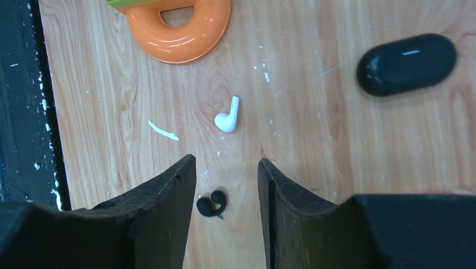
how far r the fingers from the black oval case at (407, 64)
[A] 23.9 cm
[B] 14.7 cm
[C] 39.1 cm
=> [B]
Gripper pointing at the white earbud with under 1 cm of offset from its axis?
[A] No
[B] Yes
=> [A]
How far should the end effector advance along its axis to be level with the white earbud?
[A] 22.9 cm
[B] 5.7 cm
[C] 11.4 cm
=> [B]
